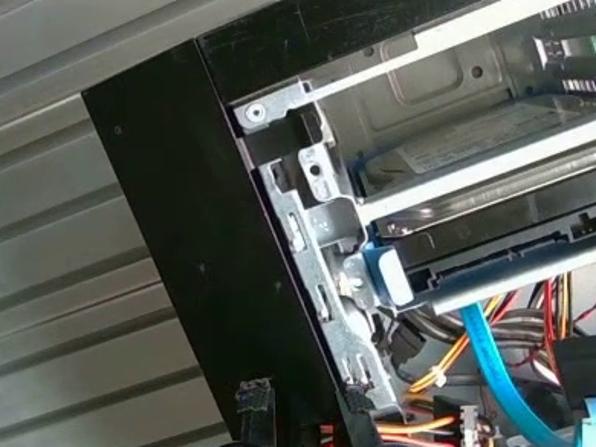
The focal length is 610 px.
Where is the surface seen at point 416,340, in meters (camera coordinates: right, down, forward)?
(0.055, 0.054, 0.289)

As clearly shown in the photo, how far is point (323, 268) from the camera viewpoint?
176mm

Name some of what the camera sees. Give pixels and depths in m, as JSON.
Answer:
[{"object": "disk", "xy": [506, 250], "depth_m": 0.190}]

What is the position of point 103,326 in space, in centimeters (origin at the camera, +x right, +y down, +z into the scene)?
(-12.2, 6.4, 37.6)

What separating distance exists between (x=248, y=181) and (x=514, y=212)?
3.21 inches

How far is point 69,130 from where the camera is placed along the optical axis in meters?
0.346

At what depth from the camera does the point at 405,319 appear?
0.293 meters

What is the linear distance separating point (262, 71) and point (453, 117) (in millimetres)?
196

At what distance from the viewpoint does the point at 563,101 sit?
263 mm

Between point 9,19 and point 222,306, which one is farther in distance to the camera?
point 9,19

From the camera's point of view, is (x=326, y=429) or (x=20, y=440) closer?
(x=326, y=429)

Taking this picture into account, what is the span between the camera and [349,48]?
0.155 metres

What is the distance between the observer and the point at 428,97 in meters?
0.329

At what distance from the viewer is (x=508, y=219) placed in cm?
18.6

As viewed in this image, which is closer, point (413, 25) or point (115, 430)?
point (413, 25)

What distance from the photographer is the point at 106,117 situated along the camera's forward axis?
0.533 feet

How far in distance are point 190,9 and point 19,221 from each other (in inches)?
6.53

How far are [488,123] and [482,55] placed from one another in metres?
0.059
